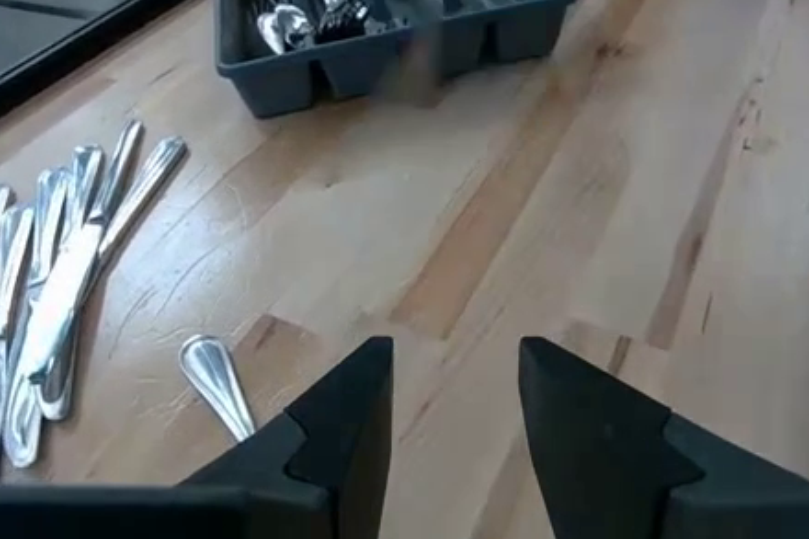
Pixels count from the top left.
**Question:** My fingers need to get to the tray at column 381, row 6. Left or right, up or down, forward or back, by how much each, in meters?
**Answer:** 0.029 m to the left, 0.083 m up and 0.419 m forward

